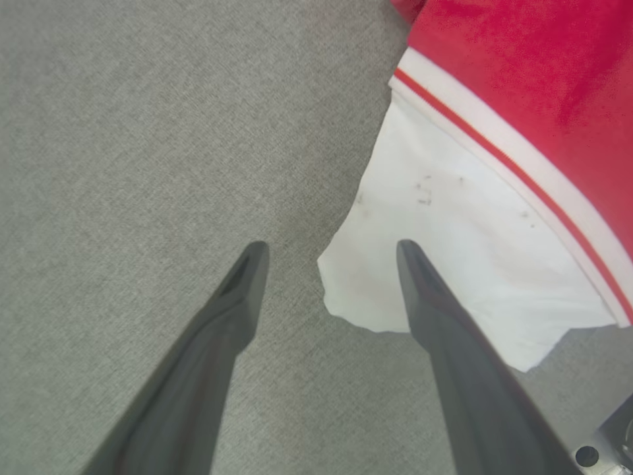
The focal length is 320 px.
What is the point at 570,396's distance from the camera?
0.160m

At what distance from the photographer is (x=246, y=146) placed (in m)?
0.169

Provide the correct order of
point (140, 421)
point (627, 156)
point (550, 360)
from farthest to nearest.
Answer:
point (550, 360) → point (627, 156) → point (140, 421)

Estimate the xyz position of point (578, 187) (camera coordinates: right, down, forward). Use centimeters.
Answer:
(11.1, -2.1, 12.3)

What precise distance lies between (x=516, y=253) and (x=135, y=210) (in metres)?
0.189

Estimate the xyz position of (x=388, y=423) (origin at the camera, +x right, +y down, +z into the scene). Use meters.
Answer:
(0.038, 0.098, 0.167)

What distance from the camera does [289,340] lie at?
6.56 inches

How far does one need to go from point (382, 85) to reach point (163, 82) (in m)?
0.118

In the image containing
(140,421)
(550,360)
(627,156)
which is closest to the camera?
(140,421)

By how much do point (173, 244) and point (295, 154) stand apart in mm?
79

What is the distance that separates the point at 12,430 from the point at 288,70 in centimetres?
25.3

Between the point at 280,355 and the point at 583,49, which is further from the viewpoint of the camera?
the point at 280,355

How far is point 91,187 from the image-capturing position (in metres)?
0.181

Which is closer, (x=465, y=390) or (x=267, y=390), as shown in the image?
(x=465, y=390)

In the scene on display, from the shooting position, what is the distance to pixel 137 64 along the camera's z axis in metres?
0.179

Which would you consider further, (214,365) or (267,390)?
(267,390)

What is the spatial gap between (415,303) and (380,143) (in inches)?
3.52

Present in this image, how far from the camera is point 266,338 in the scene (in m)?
0.168

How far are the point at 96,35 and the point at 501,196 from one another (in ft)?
0.773

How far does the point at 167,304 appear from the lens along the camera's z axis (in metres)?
0.173

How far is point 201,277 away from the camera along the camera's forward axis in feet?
0.561

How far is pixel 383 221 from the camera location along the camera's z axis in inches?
5.96

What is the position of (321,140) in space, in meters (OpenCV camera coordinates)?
(0.003, -0.050, 0.164)
